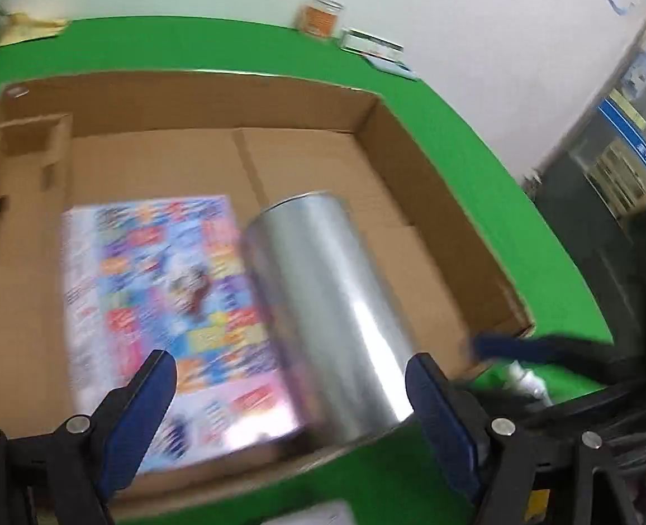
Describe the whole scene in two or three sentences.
An open cardboard box sits on a bright green surface, holding a shiny metal cylinder and a flat item with a colorful printed design. Black gripper fingers with dark blue pads reach in from the bottom of the view. A few small items, including a jar with an orange look, rest along the far edge of the green surface near a pale wall.
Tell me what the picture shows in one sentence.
Black and blue gripper fingers are near an open cardboard box on a green surface, with a silver metal cylinder and a colorful printed item inside it.
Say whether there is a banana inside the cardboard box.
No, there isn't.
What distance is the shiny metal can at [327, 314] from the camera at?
20 cm
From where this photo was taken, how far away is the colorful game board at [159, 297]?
19 cm
